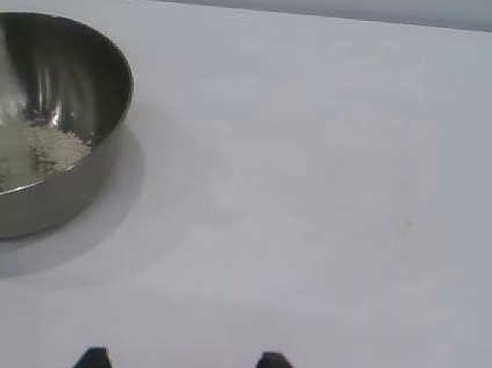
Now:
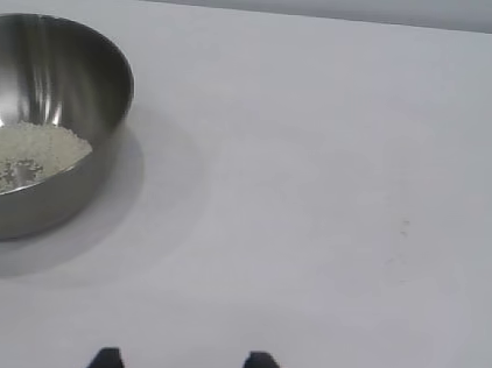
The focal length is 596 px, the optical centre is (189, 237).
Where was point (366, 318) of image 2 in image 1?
[368, 318]
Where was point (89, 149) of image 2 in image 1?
[88, 149]
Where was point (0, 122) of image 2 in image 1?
[0, 122]
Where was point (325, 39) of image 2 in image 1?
[327, 38]
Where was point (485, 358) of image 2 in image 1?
[488, 358]
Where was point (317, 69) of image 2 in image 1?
[318, 68]
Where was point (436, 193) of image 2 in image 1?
[438, 193]
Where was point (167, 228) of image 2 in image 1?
[167, 228]
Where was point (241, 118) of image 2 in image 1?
[242, 117]
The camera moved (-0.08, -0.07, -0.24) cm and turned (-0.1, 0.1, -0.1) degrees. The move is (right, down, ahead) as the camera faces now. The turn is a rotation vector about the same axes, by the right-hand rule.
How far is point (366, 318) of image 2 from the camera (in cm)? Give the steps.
Same point in image 1: (368, 318)
Lens distortion: small
Without the rotation = (368, 318) rotated by (0.1, -0.1, 0.1) degrees = (367, 317)
Disparity in x = 367 - 366 = 1 px, too small to triangulate
Depth by eye ≈ 38.4 cm
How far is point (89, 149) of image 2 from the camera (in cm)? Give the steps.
Same point in image 1: (88, 149)
Lens distortion: small
Without the rotation = (88, 149) rotated by (0.1, -0.1, 0.1) degrees = (87, 148)
Disparity in x = 87 - 89 = -2 px, too small to triangulate
Depth by eye ≈ 49.2 cm
